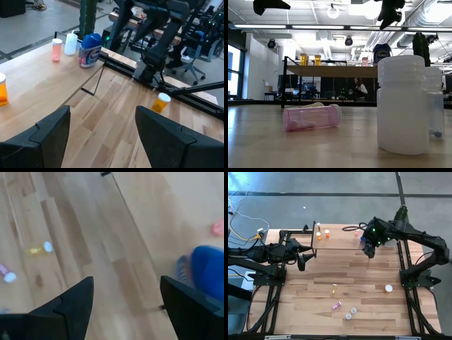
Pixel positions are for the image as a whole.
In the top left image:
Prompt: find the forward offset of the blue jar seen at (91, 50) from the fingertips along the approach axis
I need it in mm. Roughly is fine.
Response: 323

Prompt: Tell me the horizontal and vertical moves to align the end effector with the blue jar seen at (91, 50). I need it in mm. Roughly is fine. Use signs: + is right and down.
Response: (-15, -7)

